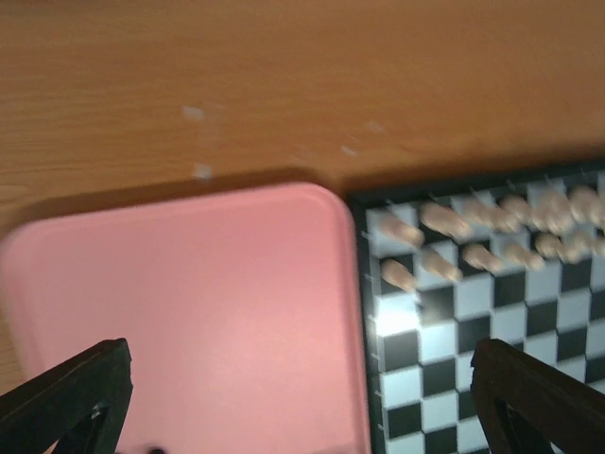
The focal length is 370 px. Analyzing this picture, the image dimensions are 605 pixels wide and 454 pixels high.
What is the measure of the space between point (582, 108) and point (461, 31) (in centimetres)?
12.1

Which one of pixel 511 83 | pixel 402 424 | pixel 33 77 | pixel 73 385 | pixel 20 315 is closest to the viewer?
pixel 73 385

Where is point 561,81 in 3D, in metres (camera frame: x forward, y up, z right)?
(0.279, 0.112, 0.201)

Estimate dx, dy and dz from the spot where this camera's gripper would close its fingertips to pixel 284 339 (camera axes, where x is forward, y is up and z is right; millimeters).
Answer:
(182, -48, -12)

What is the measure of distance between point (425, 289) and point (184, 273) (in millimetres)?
175

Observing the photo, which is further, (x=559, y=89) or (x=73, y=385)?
(x=559, y=89)

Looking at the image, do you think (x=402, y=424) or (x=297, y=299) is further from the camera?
(x=402, y=424)

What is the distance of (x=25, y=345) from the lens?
0.24 m

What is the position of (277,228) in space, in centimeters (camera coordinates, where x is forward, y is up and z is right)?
(25.8, 0.0, -1.5)

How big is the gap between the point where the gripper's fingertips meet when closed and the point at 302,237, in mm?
170

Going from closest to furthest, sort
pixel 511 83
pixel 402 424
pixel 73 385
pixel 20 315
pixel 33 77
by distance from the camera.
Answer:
pixel 73 385 < pixel 33 77 < pixel 20 315 < pixel 511 83 < pixel 402 424

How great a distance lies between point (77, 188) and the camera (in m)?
0.23

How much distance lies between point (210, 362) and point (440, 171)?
22.1 centimetres

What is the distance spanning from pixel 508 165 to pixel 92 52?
0.981ft

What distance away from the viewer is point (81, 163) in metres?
0.23

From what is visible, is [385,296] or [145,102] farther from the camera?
[385,296]

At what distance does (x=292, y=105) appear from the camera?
9.69 inches

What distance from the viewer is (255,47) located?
234 millimetres

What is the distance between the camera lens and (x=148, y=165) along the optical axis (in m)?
0.24

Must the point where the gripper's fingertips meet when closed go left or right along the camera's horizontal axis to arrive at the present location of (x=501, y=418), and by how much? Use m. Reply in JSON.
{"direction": "right", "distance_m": 0.045}

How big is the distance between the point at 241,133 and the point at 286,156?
3.4cm

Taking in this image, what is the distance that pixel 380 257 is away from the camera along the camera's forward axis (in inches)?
10.36

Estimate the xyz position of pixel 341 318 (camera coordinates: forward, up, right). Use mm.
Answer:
(282, -68, 33)

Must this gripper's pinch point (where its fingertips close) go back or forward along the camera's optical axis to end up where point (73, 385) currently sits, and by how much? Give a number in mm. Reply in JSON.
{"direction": "back", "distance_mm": 23}

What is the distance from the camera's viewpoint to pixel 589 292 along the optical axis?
1.006 feet

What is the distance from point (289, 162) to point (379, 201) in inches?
2.65

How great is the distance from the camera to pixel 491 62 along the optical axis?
0.27 meters
